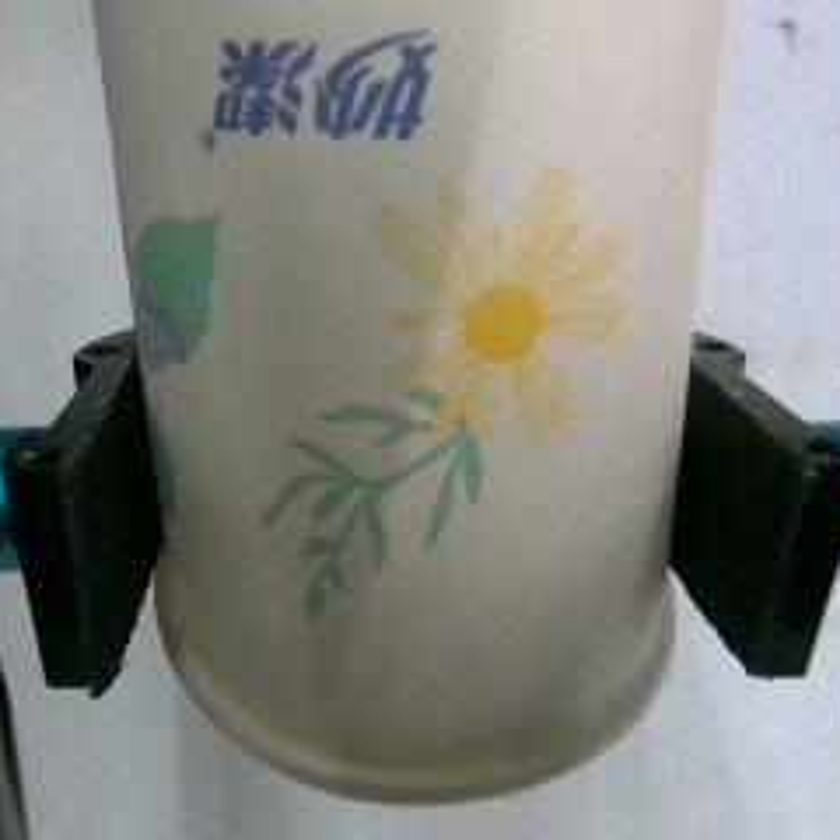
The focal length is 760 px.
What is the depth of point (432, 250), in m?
0.065
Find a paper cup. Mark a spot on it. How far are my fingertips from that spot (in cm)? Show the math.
Where the fingertips would meet: at (399, 463), depth ≈ 11.2 cm
Paper cup: at (414, 166), depth ≈ 6.3 cm
Forward = object depth - fingertip depth = 6.3 - 11.2 = -4.9 cm
Right of the fingertips ≈ -0.3 cm
Down from the fingertips ≈ -2.8 cm
Straight-line distance = sqrt(forward^2 + right^2 + down^2) = sqrt((-4.9)^2 + (-0.3)^2 + (-2.8)^2) = 5.7 cm
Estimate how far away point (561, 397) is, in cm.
7.2
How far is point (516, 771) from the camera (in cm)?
8.3
